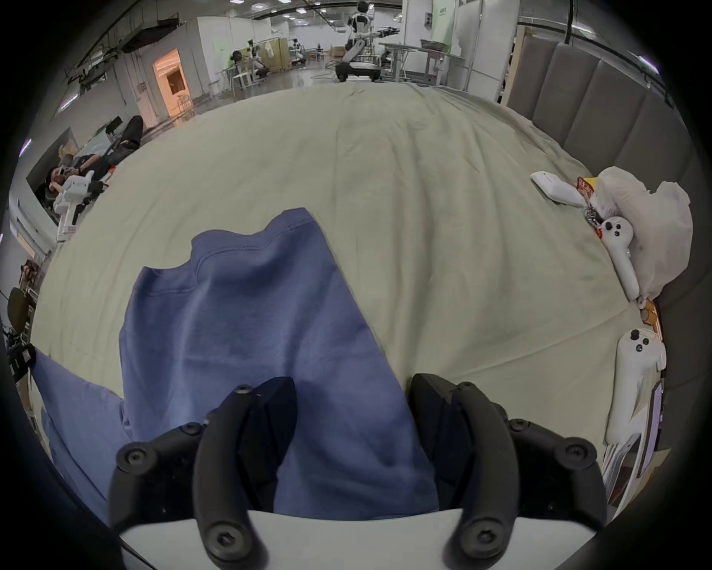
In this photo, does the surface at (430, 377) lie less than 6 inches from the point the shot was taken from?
yes
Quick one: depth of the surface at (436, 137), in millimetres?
~220 millimetres
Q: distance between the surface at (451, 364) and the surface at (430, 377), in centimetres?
~1.6 centimetres
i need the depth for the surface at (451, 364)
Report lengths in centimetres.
~10.2 centimetres
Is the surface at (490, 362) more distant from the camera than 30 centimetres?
no
